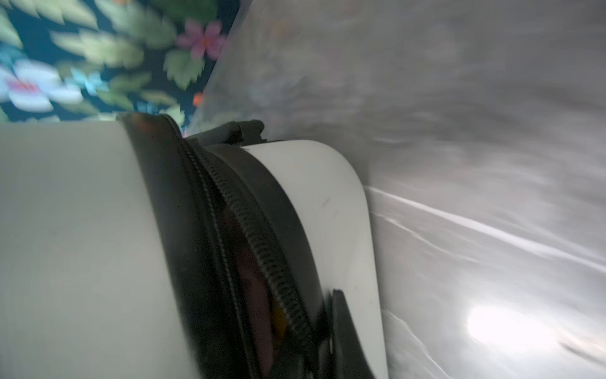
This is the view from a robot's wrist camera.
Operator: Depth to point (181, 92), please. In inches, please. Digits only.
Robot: 12.7
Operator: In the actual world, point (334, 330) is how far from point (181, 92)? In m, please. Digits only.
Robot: 0.373
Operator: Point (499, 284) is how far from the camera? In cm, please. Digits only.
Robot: 11.1
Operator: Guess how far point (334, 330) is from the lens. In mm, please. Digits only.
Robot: 70
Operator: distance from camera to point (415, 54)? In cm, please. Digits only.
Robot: 11.5
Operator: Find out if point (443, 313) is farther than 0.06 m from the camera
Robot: Yes.
